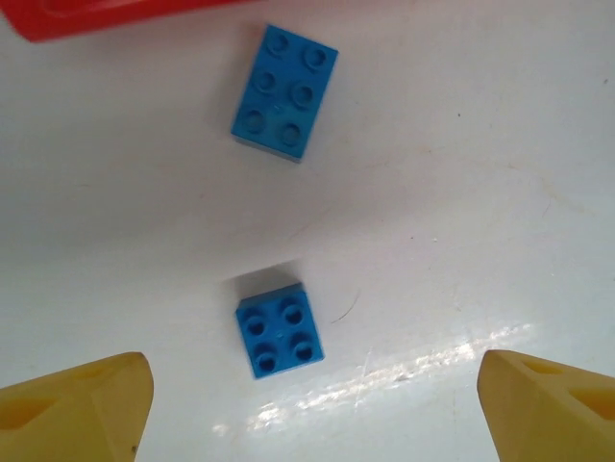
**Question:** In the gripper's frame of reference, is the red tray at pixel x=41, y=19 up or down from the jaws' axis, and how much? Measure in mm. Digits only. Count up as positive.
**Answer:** 81

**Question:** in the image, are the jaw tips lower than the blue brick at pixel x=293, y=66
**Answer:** yes

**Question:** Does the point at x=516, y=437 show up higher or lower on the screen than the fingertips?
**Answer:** lower

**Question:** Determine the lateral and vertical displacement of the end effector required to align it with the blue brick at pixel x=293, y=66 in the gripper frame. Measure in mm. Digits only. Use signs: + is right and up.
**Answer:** -8, 65

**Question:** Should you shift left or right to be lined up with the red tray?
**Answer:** left

